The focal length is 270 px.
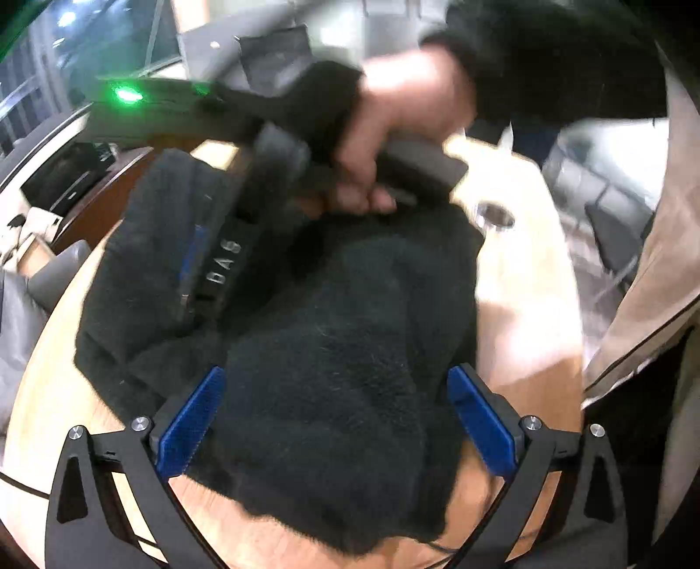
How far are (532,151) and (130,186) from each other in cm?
166.3

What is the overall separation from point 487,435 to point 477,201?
1.062ft

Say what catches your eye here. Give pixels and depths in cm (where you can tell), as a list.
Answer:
- metal grommet (496, 216): 29.7 cm
- round wooden table (525, 315): 21.9 cm
- black fleece garment (323, 342)
- beige coat (656, 285)

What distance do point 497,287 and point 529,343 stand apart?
6.5 cm

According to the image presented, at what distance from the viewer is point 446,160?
0.13 m

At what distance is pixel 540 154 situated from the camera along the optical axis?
2.158ft

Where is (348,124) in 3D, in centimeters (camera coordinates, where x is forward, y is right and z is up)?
(10.8, 0.5, 7.6)

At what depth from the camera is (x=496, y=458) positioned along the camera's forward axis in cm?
6.3

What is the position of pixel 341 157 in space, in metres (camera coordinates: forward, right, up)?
(0.114, 0.001, 0.061)

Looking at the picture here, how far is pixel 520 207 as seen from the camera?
310mm

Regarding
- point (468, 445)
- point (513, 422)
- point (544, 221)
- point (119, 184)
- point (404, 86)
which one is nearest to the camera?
point (513, 422)

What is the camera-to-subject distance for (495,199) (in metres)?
0.32

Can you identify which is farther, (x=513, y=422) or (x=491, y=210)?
(x=491, y=210)

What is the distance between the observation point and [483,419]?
78mm

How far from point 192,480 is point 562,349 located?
1.150 ft

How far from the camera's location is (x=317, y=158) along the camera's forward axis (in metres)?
0.12

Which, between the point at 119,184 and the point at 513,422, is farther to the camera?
the point at 119,184

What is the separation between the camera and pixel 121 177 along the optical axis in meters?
0.85
